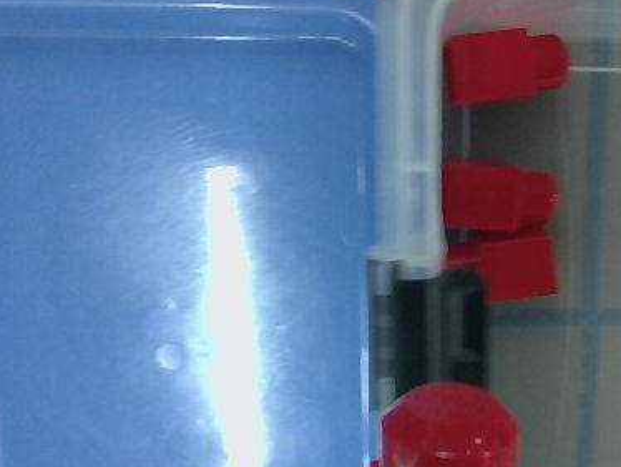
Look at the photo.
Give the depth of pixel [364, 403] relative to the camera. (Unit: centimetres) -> 42.6 centimetres
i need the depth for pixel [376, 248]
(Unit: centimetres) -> 24.8 centimetres
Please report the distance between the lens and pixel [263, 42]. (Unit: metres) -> 0.391 metres
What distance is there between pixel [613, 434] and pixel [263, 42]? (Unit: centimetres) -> 28.9 centimetres
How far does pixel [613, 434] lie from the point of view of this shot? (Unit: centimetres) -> 42.4 centimetres
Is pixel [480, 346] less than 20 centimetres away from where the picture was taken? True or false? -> false
